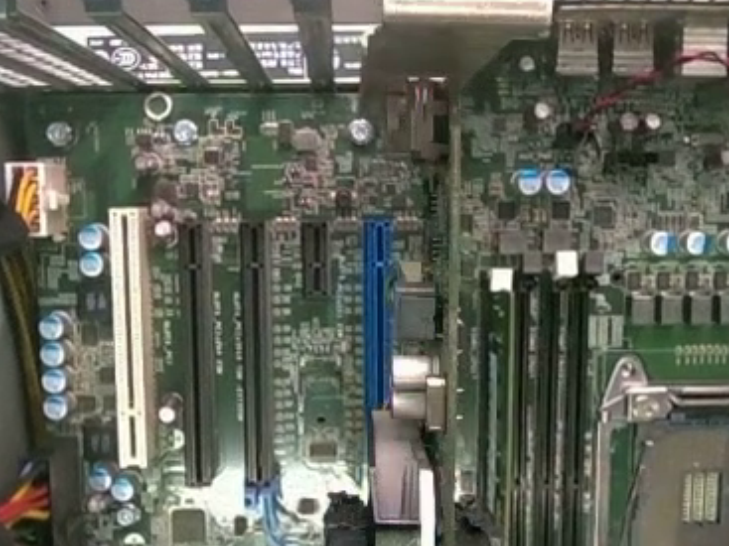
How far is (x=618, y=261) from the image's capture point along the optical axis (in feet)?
0.884

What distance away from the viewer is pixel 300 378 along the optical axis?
26.9 cm

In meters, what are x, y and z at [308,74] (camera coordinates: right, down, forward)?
(-0.017, -0.060, 0.237)

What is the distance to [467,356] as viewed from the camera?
269mm

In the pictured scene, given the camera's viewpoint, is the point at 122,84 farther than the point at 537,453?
No

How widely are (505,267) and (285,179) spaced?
0.081m

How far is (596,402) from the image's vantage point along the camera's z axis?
0.273 metres

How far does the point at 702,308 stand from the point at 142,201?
193 millimetres

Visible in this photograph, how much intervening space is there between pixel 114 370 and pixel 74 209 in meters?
0.056

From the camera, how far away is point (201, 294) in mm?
264

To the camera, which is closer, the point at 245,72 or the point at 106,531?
the point at 245,72

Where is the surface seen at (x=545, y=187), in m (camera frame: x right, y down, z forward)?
(0.061, -0.029, 0.266)

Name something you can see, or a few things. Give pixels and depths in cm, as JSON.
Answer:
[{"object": "motherboard", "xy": [569, 298], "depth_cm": 26.7}]

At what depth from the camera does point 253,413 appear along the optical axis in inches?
10.54

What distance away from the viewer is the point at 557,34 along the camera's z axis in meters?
0.247

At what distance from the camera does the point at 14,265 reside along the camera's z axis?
0.252m

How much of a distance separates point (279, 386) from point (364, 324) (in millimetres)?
36
